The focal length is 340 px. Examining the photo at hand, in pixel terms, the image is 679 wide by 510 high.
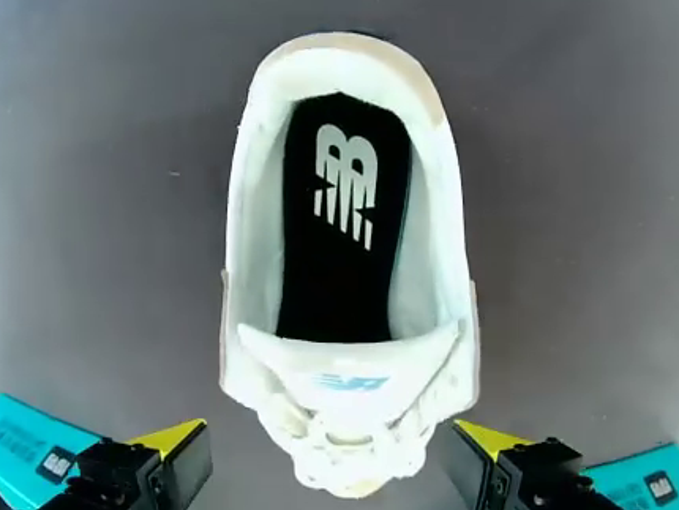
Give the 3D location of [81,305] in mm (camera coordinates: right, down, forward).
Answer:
(-237, 38, 238)

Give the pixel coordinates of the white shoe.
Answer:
(349, 435)

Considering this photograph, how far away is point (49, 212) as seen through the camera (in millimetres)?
213

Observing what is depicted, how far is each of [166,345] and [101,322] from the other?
0.074 metres

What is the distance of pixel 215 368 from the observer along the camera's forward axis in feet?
0.798

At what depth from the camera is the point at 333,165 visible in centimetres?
15.2

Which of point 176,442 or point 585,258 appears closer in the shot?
point 176,442

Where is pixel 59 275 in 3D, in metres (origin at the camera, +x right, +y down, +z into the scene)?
(-0.260, 0.008, 0.231)

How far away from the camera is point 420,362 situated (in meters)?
0.112

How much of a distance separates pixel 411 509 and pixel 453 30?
1.435ft

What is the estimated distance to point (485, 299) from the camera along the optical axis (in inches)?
8.28

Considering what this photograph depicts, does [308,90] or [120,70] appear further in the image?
[120,70]

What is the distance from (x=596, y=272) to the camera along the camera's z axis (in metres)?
0.197

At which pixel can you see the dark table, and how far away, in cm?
(67, 196), 20.8 cm

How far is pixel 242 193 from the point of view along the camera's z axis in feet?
0.383

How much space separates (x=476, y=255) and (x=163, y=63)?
24.3cm

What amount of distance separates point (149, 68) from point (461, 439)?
26.7cm

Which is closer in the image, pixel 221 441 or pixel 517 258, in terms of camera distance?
pixel 517 258

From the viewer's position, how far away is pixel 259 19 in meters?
0.167
